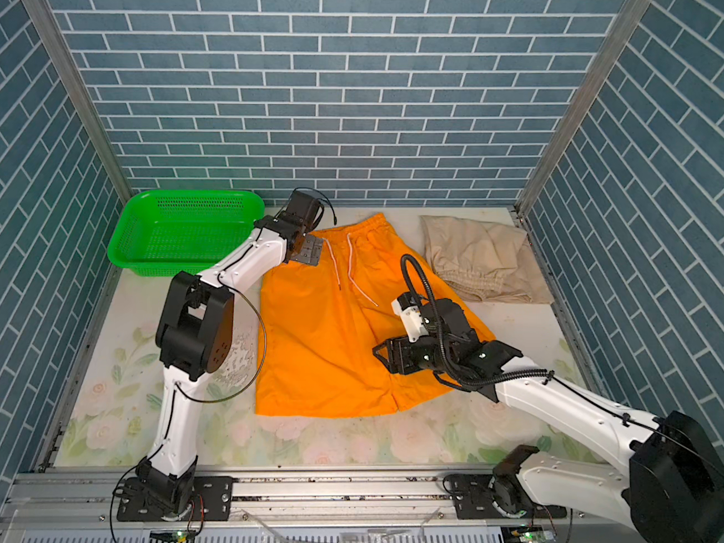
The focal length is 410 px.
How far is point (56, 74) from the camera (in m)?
0.92
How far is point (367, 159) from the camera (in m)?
1.15
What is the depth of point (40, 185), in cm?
86.1
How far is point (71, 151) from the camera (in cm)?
97.9
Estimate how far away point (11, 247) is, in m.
0.77
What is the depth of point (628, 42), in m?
0.87
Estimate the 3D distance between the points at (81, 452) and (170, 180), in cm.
72.4
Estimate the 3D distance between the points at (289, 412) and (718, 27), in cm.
102.7
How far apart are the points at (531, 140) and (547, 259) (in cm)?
34.2
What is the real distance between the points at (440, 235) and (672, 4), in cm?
64.7
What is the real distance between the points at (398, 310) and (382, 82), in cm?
54.4
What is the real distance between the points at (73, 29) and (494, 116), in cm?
100.6
